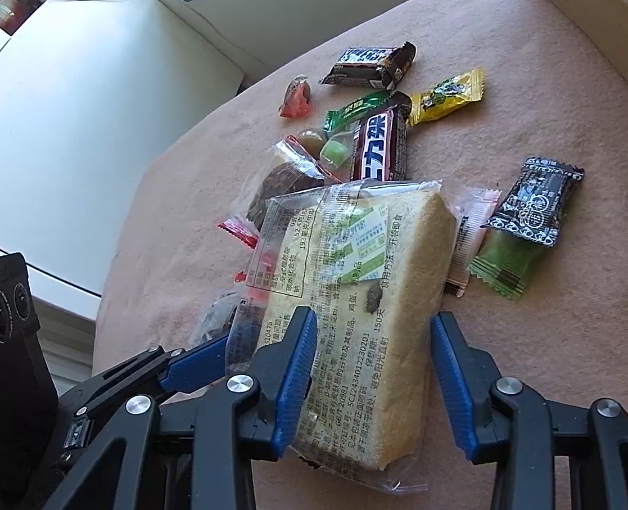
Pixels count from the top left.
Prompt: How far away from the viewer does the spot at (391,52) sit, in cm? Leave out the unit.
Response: 19.2

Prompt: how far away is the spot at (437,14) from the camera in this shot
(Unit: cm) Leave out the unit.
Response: 20.0

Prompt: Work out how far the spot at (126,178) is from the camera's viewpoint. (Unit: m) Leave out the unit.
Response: 0.542

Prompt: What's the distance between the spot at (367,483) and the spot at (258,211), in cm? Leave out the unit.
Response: 14.7

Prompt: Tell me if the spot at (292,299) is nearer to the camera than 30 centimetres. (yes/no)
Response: yes

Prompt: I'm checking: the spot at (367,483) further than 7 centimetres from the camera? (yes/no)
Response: yes

